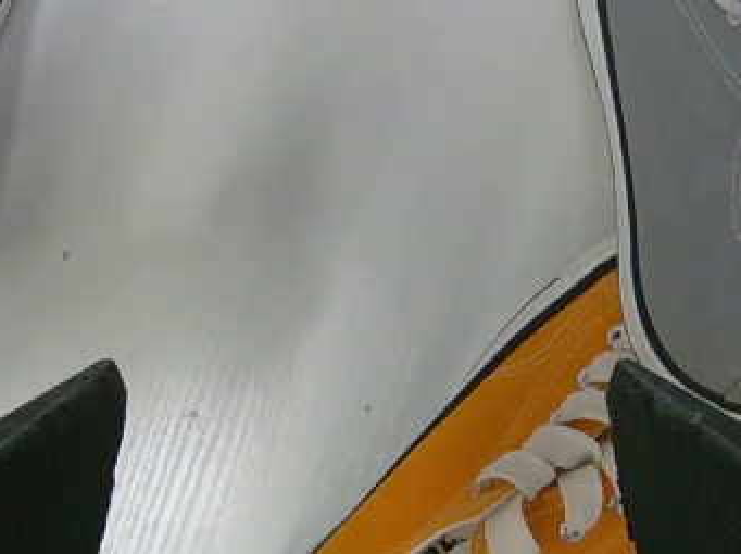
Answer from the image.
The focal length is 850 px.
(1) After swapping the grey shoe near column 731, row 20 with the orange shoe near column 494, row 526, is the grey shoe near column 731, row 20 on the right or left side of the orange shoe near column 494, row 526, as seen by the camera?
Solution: left
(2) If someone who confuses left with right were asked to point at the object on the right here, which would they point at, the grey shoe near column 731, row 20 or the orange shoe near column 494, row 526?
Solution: the orange shoe
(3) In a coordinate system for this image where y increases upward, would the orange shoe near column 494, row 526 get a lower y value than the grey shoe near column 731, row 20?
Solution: yes
